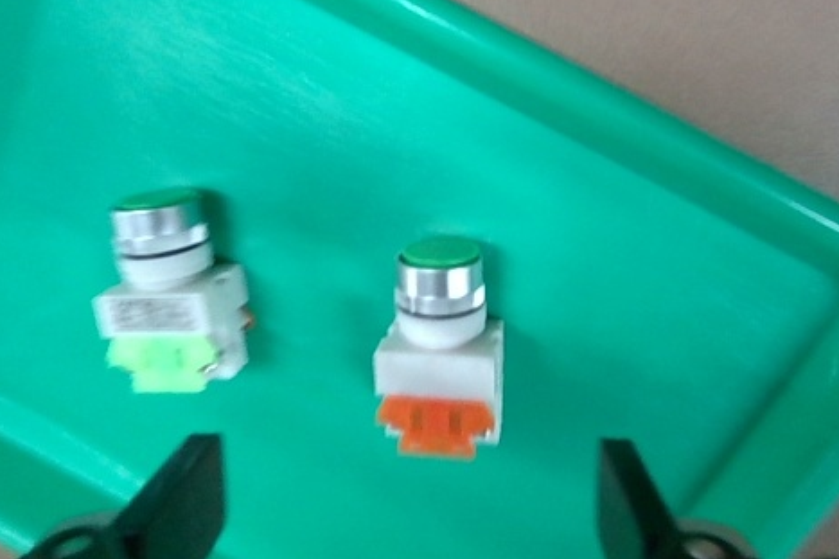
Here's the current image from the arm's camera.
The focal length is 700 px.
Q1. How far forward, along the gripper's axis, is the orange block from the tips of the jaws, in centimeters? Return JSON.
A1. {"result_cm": 4.7}

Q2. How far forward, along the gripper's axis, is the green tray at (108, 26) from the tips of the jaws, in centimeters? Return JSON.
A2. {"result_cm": 7.0}

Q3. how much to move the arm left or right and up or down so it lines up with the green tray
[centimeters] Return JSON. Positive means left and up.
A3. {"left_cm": 10.1, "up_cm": 12.0}

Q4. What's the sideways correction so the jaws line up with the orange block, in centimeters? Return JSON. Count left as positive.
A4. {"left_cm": -0.5}

